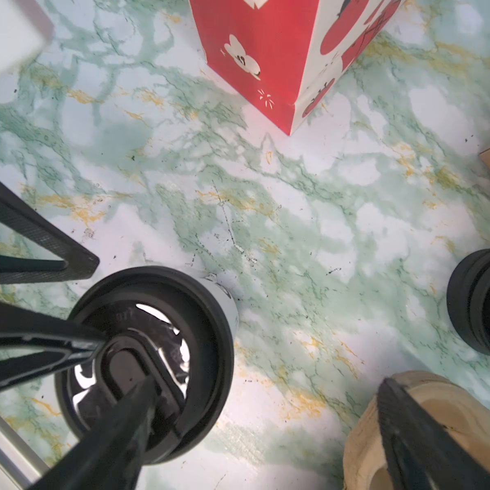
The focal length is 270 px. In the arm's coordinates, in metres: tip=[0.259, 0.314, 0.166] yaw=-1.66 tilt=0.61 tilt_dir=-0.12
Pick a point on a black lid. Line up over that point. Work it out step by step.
Black lid: pixel (207, 331)
Going straight down, the gripper lands at: (257, 323)
Error right in the picture: about -0.024 m
Error up in the picture: about 0.014 m, ignoring height (the point only appears below the landing spot because of the viewpoint)
Picture right, in the arm's axes = (cos(yaw), sin(yaw)) = (cos(-1.66), sin(-1.66)) = (-0.089, -0.996)
Picture up, in the arm's axes = (-sin(yaw), cos(yaw)) = (0.996, -0.089)
Move = error right * picture right + error up * picture up = -0.024 * (-0.089, -0.996) + 0.014 * (0.996, -0.089) = (0.016, 0.023) m
Goal = tip + move = (0.259, 0.314) + (0.016, 0.023) = (0.275, 0.337) m
Length of the move = sqrt(0.016^2 + 0.023^2) = 0.028 m
Lined up before the move (within 0.02 m)? 0.028 >= 0.02, so no
